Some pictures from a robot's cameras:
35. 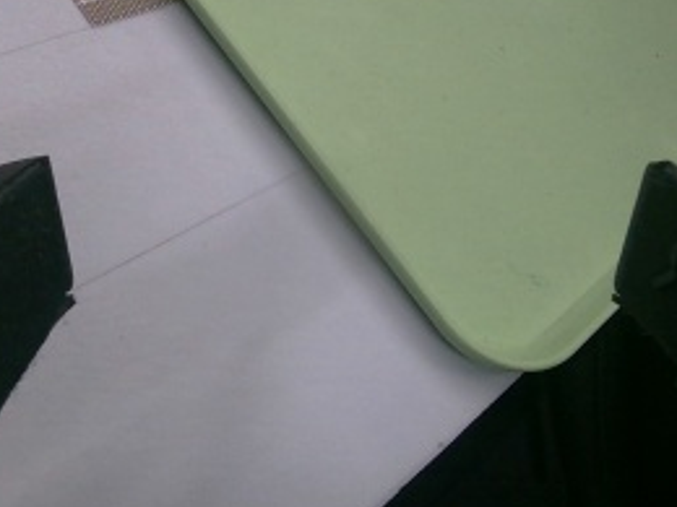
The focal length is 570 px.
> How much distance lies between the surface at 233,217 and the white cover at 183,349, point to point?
5.0 cm
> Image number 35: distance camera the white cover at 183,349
17.3 cm
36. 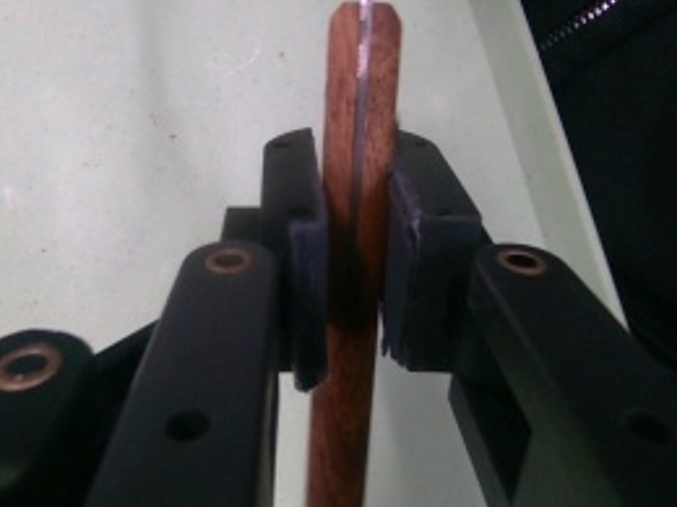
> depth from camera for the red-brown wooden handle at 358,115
9.1 cm
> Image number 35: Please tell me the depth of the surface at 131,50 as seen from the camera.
21.1 cm
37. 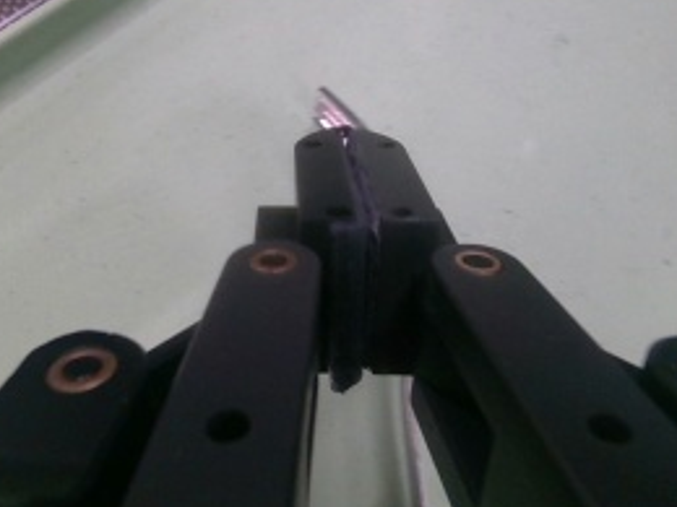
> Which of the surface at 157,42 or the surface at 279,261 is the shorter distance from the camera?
the surface at 279,261
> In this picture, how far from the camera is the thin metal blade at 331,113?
14.8 cm
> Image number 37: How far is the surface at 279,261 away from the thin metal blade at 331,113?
7.7 cm
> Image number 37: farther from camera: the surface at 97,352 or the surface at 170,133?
the surface at 170,133
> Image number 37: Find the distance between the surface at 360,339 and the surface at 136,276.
6.3 cm
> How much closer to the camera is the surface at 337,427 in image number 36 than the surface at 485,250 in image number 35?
12.6 cm
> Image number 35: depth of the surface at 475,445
19.5 cm
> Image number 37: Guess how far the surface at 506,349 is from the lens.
6.7 cm
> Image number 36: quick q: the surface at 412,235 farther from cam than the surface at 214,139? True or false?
false
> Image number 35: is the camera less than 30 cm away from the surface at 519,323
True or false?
true
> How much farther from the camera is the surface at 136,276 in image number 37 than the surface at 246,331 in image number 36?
6.2 cm
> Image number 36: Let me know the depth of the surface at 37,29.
17.2 cm
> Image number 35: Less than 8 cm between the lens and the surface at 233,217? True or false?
false
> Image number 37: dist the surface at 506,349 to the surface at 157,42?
11.6 cm
